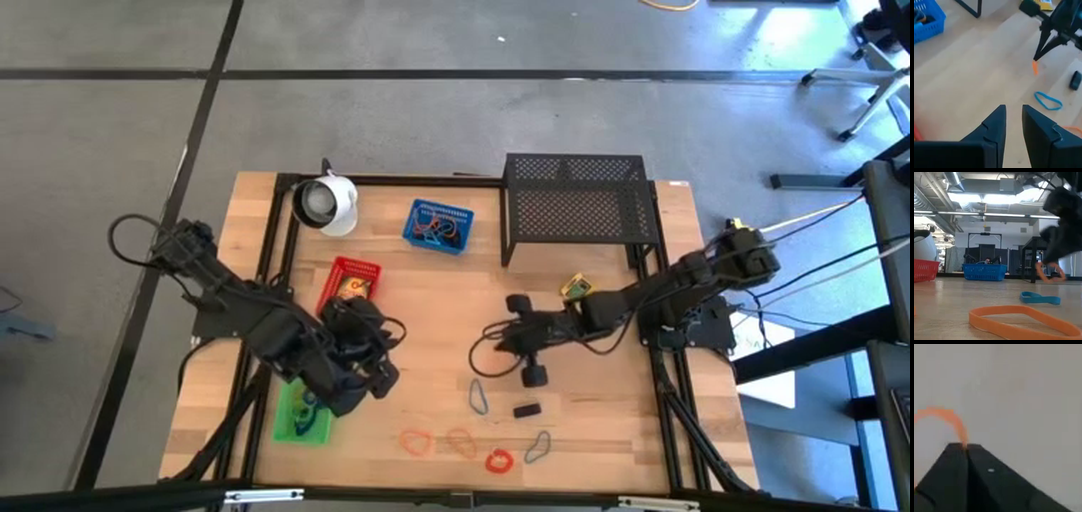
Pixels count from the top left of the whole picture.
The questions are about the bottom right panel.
**Question:** Compute the depth of the point at [976, 369] in camera coordinates.
**Answer:** 18.0 centimeters.

**Question:** Could you estimate how far the point at [1036, 431] is from the camera?
**Answer:** 17.6 centimeters.

**Question:** Given the point at [984, 492] and the point at [916, 459], return the one farther from the camera.
**Answer:** The point at [916, 459].

**Question:** Give me the range from the camera to the point at [968, 371].
**Answer:** 17.9 centimeters.

**Question:** Camera-to-point at [1025, 465] range?
**Answer:** 17.0 centimeters.

**Question:** what is distance of the point at [1003, 469] to the camera
**Answer:** 8.9 centimeters.

